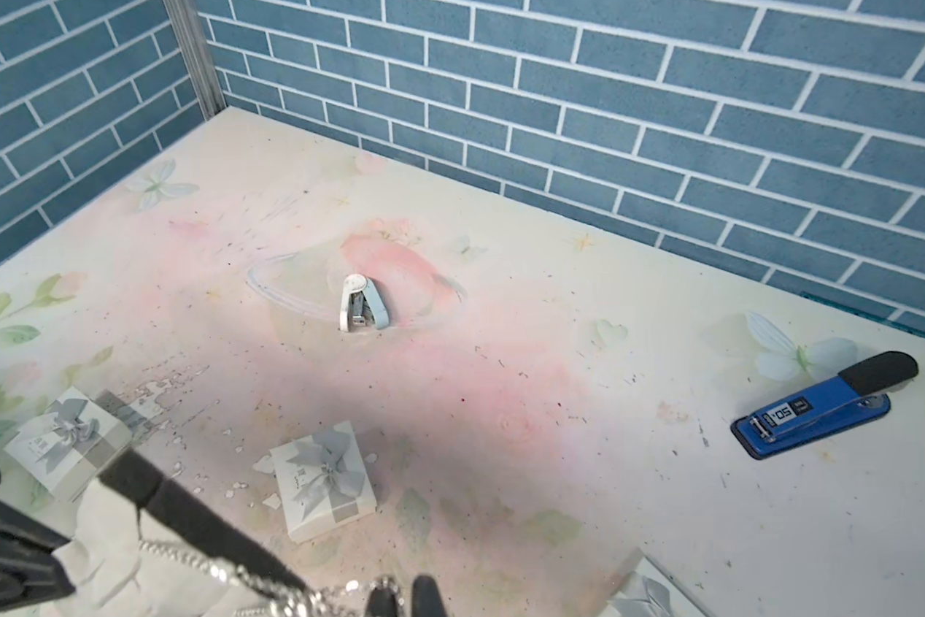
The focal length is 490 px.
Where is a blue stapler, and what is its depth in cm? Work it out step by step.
Pixel: (841, 401)
Edge pixels: (743, 447), (918, 367)
Span in the image = sqrt((918 - 743)^2 + (447 - 367)^2) = 192 px
True span ≈ 16.5 cm
Depth = focal length * true span / span in the image = 490 * 16.5 / 192 = 42.1 cm
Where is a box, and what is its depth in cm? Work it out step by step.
Pixel: (321, 472)
Edge pixels: (280, 495), (364, 468)
Span in the image = sqrt((364 - 280)^2 + (495 - 468)^2) = 88 px
True span ≈ 7.4 cm
Depth = focal length * true span / span in the image = 490 * 7.4 / 88 = 41.2 cm
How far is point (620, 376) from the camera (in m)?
0.515
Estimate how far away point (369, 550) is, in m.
0.415
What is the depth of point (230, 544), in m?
0.142
